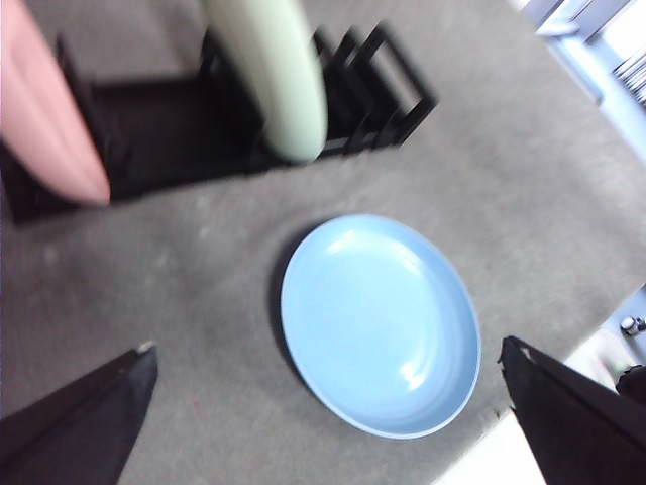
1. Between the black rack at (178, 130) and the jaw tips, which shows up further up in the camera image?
the black rack at (178, 130)
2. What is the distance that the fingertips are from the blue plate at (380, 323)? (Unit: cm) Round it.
31
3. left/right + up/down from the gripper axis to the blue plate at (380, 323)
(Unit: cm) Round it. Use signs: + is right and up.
[4, -15]
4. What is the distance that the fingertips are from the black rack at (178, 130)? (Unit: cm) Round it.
36
